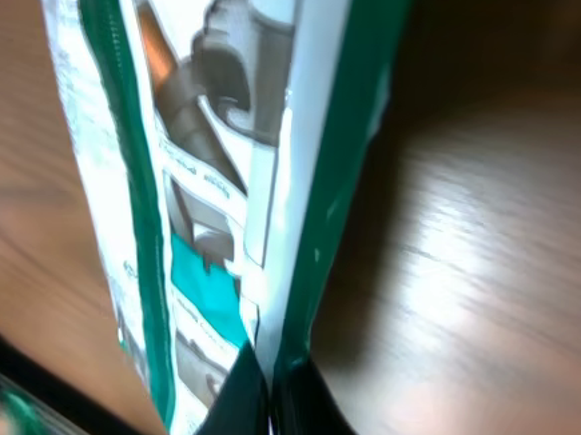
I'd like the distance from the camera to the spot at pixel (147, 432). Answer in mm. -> Close to 300 millimetres.
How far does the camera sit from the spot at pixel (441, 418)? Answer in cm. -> Somewhere near 15.3 centimetres.
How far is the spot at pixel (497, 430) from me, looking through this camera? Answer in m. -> I'd estimate 0.143 metres.
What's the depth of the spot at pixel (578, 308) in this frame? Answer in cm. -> That's 11.0 centimetres.
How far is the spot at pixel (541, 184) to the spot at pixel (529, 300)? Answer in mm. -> About 33 millimetres, straight-line.
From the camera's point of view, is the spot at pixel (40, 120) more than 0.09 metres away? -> Yes
